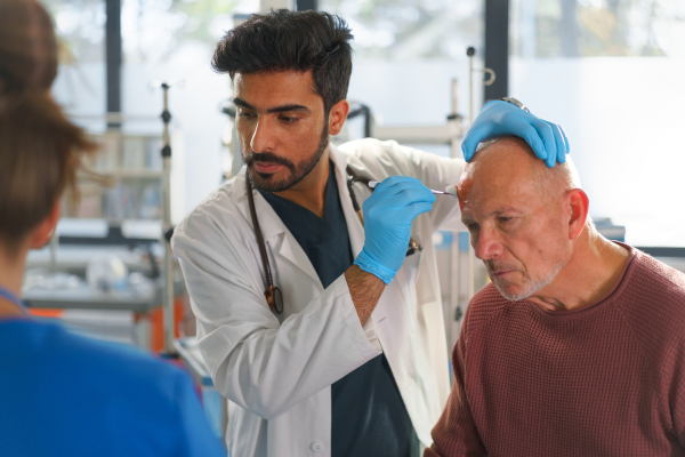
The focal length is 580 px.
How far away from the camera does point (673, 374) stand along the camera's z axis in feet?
3.38

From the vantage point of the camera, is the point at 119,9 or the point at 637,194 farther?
the point at 119,9

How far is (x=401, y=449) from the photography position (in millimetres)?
1365

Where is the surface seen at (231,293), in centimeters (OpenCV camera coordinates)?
(-23, 13, 120)

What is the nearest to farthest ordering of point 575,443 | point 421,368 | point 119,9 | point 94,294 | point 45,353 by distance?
point 45,353
point 575,443
point 421,368
point 94,294
point 119,9

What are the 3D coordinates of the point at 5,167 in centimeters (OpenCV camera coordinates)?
(-28, -5, 48)

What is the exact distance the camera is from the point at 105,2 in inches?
166

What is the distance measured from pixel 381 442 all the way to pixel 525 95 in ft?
9.04

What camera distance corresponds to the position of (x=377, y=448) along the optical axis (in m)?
1.31

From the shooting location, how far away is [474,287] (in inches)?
97.1

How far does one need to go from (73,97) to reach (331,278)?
89cm

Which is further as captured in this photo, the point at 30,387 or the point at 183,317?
the point at 183,317

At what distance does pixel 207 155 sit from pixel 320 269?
3.00 m

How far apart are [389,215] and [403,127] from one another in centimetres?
131

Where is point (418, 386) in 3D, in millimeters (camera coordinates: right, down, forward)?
(184, 383, 1402)

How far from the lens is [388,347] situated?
53.0 inches

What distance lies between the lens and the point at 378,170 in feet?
5.15

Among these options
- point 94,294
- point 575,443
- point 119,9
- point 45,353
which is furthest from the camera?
point 119,9

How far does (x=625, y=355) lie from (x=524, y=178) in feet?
1.25

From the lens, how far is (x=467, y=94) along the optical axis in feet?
11.7

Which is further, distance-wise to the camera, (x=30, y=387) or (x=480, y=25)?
(x=480, y=25)

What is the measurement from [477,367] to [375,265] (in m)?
0.34

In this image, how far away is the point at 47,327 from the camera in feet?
1.66
